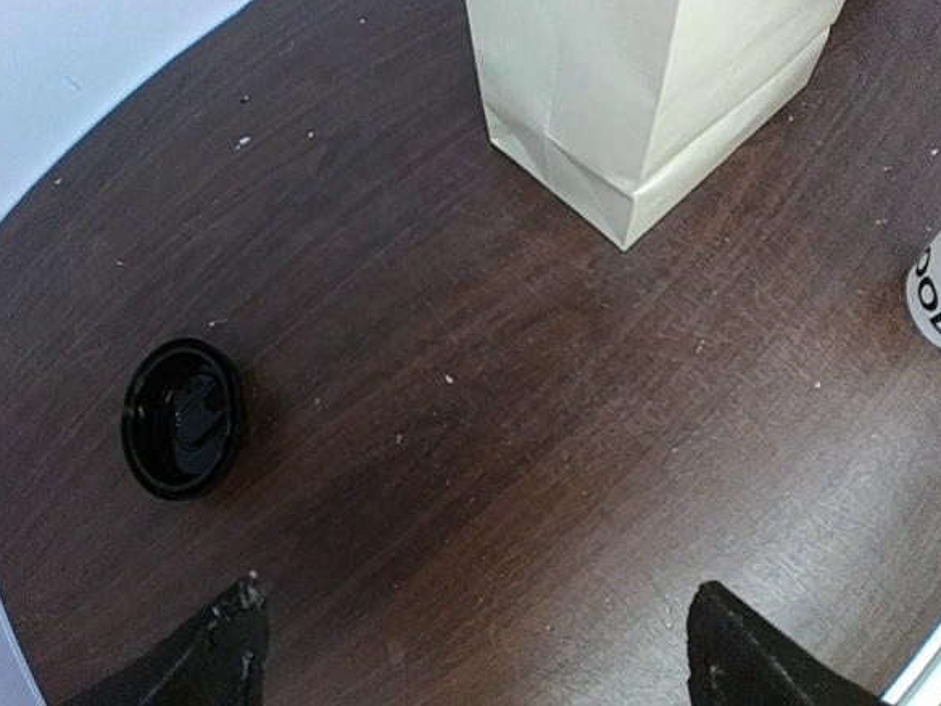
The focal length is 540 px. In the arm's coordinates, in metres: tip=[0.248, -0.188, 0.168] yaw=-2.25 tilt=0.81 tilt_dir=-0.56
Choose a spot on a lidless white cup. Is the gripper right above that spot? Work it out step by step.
Lidless white cup: at (940, 281)
Spot straight below the gripper: (521, 572)
Gap right in the image ≈ 0.233 m
Gap up in the image ≈ 0.122 m
Image right, in the arm's axes = (cos(yaw), sin(yaw)) = (cos(-2.25), sin(-2.25)) = (-0.628, -0.778)
Image up, in the arm's axes = (-sin(yaw), cos(yaw)) = (0.778, -0.628)
Move = gap right * image right + gap up * image up = 0.233 * (-0.628, -0.778) + 0.122 * (0.778, -0.628) = (-0.051, -0.258) m
Goal = tip + move = (0.248, -0.188) + (-0.051, -0.258) = (0.197, -0.446) m
Length of the move = sqrt((-0.051)^2 + (-0.258)^2) = 0.263 m
Lined up (within 0.02 m)? 0.263 >= 0.02, so no
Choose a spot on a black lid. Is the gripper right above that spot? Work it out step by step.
Black lid: at (186, 397)
Spot straight below the gripper: (521, 572)
Gap right in the image ≈ -0.189 m
Gap up in the image ≈ 0.086 m
Image right, in the arm's axes = (cos(yaw), sin(yaw)) = (cos(-2.25), sin(-2.25)) = (-0.628, -0.778)
Image up, in the arm's axes = (-sin(yaw), cos(yaw)) = (0.778, -0.628)
Move = gap right * image right + gap up * image up = -0.189 * (-0.628, -0.778) + 0.086 * (0.778, -0.628) = (0.186, 0.093) m
Goal = tip + move = (0.248, -0.188) + (0.186, 0.093) = (0.434, -0.095) m
Length of the move = sqrt(0.186^2 + 0.093^2) = 0.208 m
Lined up (within 0.02 m)? 0.208 >= 0.02, so no
